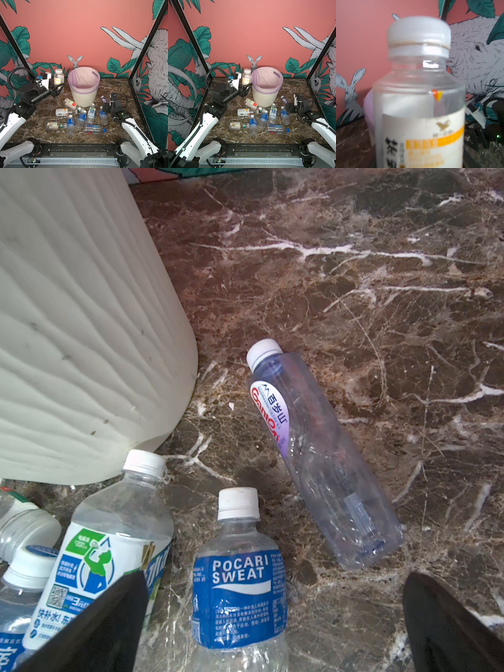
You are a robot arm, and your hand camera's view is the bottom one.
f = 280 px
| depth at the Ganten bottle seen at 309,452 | 7.9 inches |
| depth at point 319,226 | 13.3 inches |
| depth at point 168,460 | 10.9 inches |
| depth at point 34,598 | 8.7 inches |
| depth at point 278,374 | 8.7 inches |
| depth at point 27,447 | 7.1 inches |
